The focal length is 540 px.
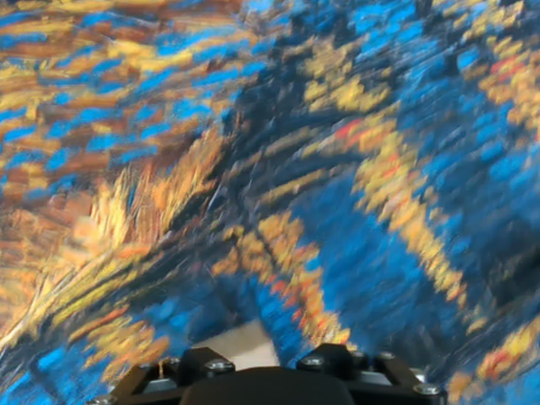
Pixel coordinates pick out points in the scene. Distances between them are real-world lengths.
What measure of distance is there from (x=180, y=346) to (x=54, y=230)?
0.132 metres

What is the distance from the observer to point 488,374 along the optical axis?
1.576 feet

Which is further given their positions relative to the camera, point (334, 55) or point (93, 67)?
point (334, 55)

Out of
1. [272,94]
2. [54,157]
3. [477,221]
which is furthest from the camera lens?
[477,221]

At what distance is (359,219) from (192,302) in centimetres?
15.2

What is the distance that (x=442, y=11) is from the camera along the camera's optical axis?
0.453 metres

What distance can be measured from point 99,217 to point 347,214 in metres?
0.197

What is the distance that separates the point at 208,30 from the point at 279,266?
19.2 cm

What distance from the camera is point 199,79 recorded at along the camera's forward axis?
42.1 cm

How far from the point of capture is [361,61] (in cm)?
44.4

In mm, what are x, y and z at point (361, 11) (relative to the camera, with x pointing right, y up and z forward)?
(73, 153, 441)

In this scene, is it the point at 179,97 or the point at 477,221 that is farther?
the point at 477,221

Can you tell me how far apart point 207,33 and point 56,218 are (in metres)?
0.180

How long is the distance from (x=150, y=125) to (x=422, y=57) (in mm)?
227

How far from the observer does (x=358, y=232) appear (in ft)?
1.485

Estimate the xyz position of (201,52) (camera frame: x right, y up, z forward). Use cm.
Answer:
(-5.3, 11.4, 42.0)

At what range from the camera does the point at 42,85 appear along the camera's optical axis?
0.400m

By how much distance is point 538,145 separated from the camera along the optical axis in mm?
477

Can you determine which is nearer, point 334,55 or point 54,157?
point 54,157

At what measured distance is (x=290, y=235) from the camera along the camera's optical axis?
1.451ft

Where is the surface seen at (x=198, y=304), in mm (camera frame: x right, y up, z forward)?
(-57, -81, 432)

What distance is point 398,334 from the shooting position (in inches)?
18.28

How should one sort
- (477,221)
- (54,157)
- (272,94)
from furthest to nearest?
(477,221) > (272,94) > (54,157)
